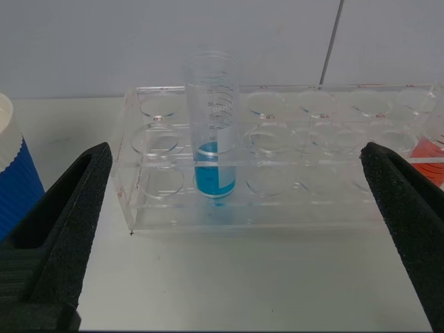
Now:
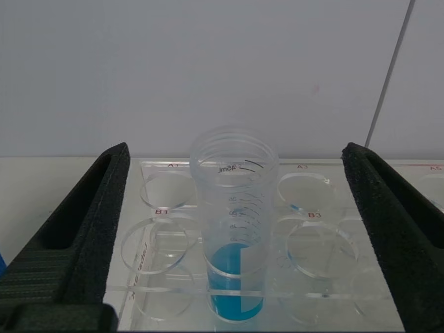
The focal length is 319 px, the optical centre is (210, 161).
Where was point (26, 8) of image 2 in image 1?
out of view
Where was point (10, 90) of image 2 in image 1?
[9, 35]
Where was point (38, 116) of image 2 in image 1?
[35, 60]
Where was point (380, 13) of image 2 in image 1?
out of view
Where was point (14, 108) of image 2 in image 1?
[13, 53]
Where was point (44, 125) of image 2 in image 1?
[40, 69]
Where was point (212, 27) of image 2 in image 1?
out of view
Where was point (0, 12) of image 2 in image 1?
out of view
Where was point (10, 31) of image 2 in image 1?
out of view
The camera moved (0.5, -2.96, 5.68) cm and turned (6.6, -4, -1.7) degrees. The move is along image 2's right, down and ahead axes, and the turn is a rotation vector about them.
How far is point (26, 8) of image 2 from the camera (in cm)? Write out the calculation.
Same point in image 1: out of view, so can't triangulate
Depth ≈ 23.8 cm
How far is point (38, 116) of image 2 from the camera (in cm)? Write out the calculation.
Same point in image 1: (35, 60)
Lens distortion: small
Corrected for the turn = (35, 60) rotated by (-6.6, 4, 1.7) degrees = (70, 97)
Parallax in x = 70 − 38 = 32 px
Pixels from centre = 70 − 210 = -140 px
Depth = (focal length × move right − pixels from centre × move ahead) ÷ parallax = (319 × 0.5 − (-140) × 5.68) ÷ 32 = (159.5 − (-795.2)) ÷ 32 = 954.7 ÷ 32 = 29.8 cm
